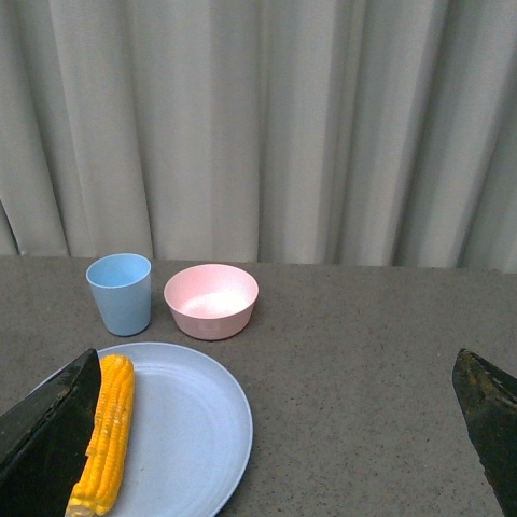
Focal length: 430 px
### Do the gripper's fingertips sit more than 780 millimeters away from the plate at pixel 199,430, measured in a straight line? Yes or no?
No.

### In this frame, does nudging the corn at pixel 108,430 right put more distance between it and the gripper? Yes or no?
No.

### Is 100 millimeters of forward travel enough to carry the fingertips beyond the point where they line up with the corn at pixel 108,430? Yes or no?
No.

